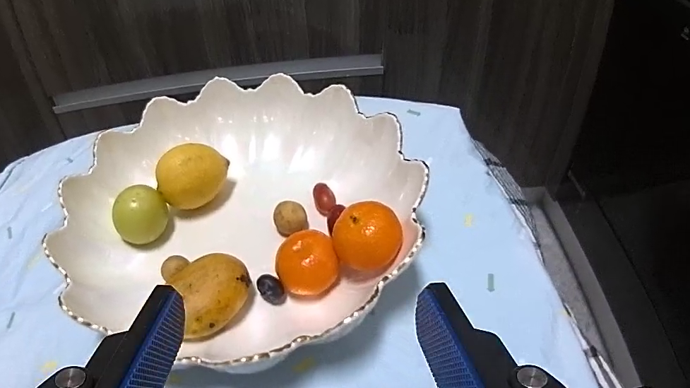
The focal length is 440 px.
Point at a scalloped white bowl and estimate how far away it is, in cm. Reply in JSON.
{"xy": [283, 137], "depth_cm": 40.2}
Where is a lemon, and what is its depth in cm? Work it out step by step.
Position in the image: (188, 172)
Edges: (169, 204), (208, 146)
Apparent size = sqrt((208 - 169)^2 + (204 - 146)^2) = 70 px
True size: about 5.7 cm
Depth = focal length * true size / apparent size = 440 * 5.7 / 70 = 35.8 cm
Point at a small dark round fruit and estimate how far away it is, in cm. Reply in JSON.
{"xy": [271, 290], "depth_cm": 29.1}
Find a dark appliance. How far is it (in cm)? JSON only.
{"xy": [671, 162], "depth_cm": 46.9}
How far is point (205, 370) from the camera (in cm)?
27.0
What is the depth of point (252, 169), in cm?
40.3
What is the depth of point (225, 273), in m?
0.282
